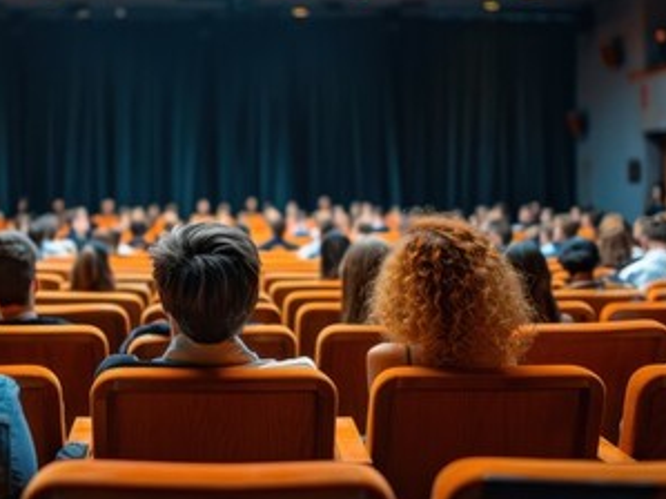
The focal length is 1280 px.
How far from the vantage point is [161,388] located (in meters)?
2.49

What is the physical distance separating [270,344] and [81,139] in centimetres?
1810

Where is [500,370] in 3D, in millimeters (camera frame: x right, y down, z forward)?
(339, 249, 2680)

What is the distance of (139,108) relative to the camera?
2146 centimetres

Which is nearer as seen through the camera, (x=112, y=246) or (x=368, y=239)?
(x=368, y=239)

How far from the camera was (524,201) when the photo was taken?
2156cm

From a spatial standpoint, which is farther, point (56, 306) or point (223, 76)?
point (223, 76)

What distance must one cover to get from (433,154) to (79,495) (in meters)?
20.3

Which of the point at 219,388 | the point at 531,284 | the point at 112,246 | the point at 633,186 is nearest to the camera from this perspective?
the point at 219,388

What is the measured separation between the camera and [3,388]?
217cm

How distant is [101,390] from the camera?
2491 millimetres

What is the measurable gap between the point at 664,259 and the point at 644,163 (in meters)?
11.6

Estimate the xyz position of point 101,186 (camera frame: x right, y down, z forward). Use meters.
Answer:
(-3.92, -1.08, 21.48)

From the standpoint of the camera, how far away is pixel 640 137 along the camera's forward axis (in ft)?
60.9

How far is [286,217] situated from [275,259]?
9222 millimetres

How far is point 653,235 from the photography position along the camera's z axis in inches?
313

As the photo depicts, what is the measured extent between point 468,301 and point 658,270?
14.7 ft

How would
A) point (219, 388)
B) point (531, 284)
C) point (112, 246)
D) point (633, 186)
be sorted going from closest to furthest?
point (219, 388) → point (531, 284) → point (112, 246) → point (633, 186)

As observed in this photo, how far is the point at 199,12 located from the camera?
20.5m

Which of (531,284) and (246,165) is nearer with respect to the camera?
(531,284)

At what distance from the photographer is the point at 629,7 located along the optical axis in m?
18.6

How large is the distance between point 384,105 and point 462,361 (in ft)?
62.6

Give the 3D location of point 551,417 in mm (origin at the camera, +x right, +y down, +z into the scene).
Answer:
(440, 342, 2670)
